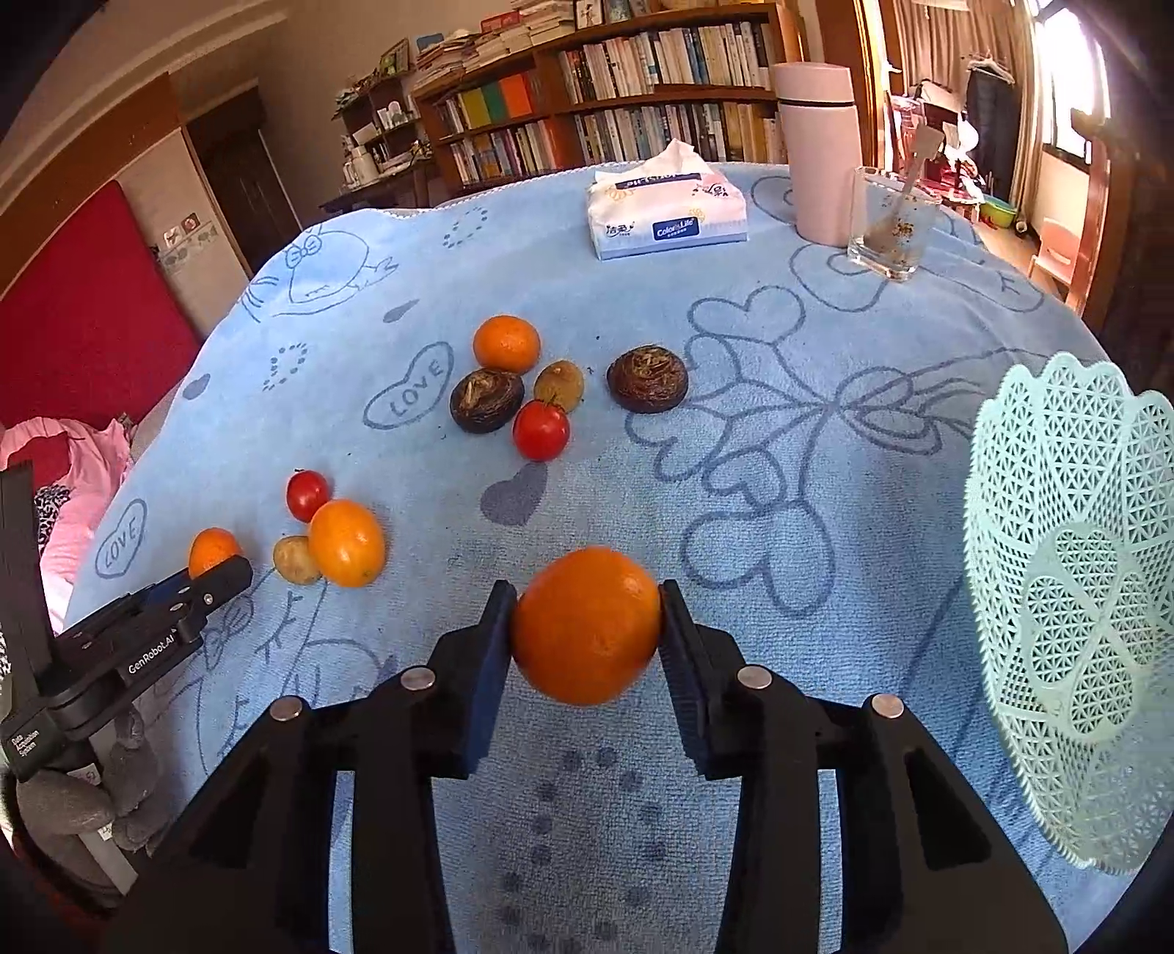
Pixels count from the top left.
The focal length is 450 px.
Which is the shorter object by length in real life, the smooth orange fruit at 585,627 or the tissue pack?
The smooth orange fruit
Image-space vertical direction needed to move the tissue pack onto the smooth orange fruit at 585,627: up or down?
Down
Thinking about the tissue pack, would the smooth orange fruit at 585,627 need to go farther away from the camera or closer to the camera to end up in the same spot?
Farther
